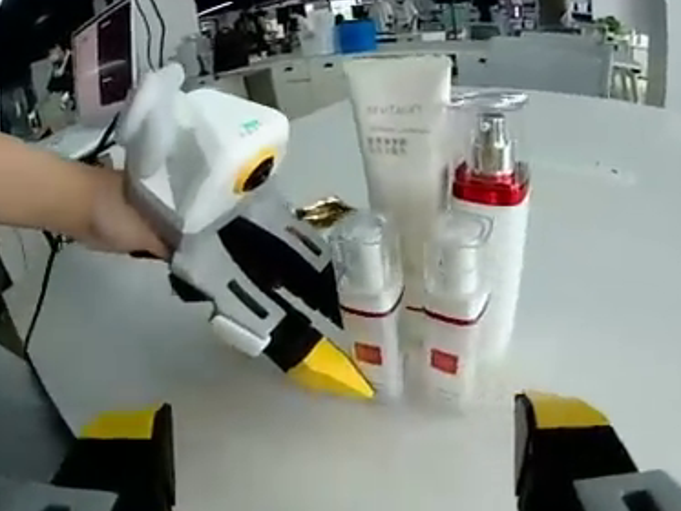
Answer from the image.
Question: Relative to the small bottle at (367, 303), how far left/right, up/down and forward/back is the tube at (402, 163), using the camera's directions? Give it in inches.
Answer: 0.8 right; 2.7 up; 1.1 forward

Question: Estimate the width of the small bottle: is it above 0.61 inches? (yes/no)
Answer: yes

